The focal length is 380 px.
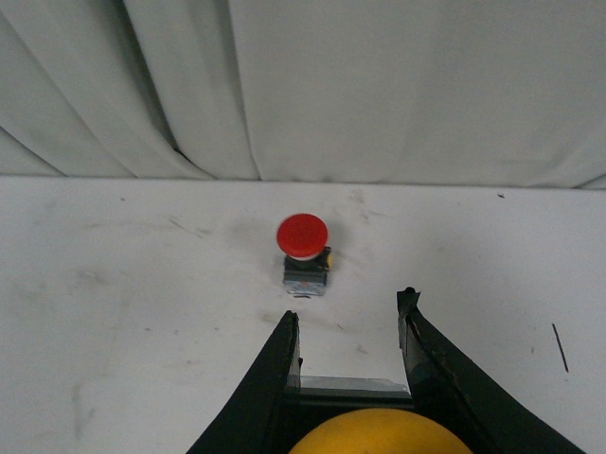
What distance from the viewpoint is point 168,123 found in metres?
0.323

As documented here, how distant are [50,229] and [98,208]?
1.94 inches

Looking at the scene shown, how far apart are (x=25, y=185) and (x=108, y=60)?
0.249m

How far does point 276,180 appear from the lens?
39.5 cm

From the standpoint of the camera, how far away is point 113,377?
29.4 cm

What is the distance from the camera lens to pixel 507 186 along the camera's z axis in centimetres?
38.3

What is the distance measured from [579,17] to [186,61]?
0.816 ft

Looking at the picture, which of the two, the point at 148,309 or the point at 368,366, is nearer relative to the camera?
the point at 368,366

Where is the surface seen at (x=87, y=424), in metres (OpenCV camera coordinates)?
(-0.159, 0.142, 0.275)

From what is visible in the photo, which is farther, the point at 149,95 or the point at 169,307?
the point at 169,307

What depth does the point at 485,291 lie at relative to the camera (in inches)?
12.64

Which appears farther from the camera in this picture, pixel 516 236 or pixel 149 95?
pixel 516 236

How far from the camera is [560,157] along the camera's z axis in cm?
33.4

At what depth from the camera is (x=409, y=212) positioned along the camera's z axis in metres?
0.372

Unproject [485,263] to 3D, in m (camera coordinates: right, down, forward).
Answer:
(0.163, 0.028, 0.337)

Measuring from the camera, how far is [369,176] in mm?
379

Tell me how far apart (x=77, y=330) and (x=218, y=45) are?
0.846 ft

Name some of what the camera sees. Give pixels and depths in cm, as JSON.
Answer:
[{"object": "yellow button", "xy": [379, 433], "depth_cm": 6.3}]
